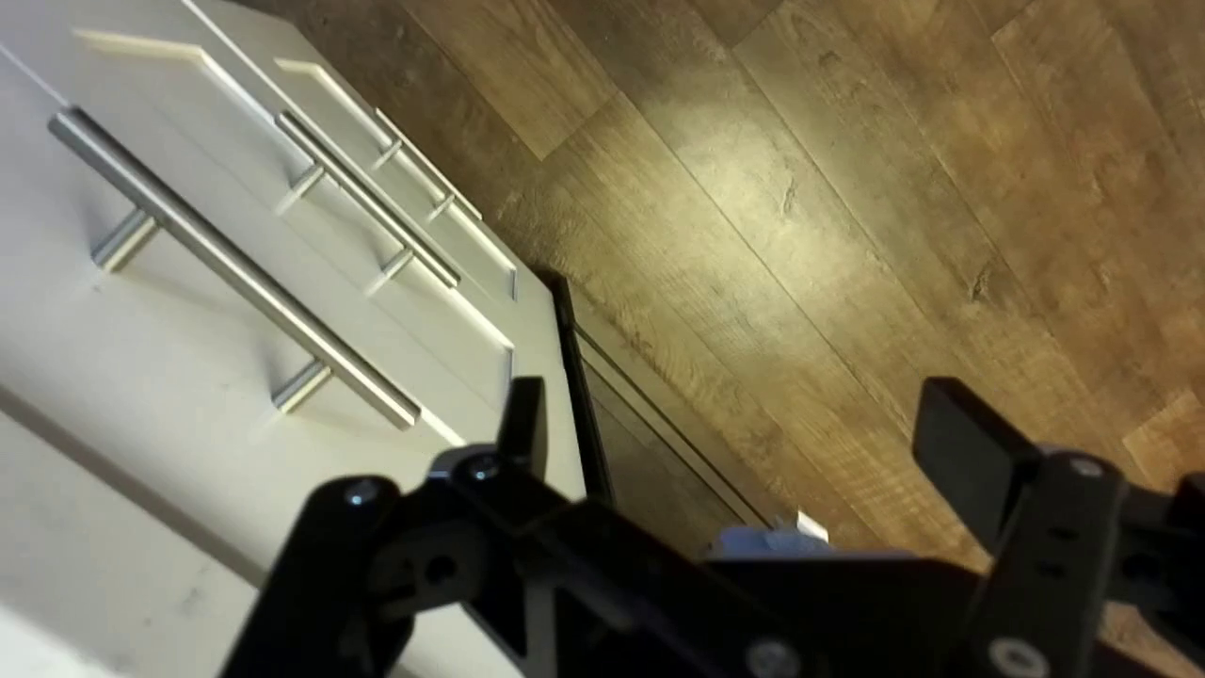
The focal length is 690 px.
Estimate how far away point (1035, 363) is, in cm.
120.8
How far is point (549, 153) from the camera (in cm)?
100.7
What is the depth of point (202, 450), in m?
0.212
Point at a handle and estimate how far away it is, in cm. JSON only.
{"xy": [290, 125], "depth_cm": 44.5}
